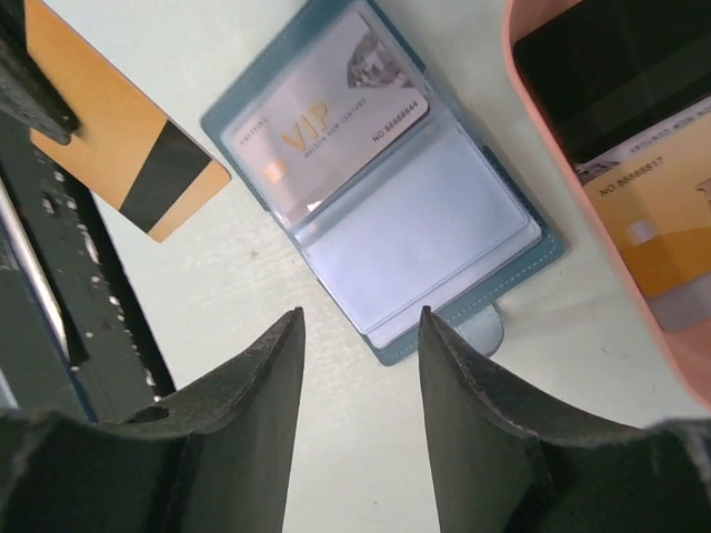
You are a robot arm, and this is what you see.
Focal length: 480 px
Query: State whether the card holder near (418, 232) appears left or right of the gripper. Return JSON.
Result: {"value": "right"}
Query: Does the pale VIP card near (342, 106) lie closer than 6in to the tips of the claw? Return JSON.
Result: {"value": true}
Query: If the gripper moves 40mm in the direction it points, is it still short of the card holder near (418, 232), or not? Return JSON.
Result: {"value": true}
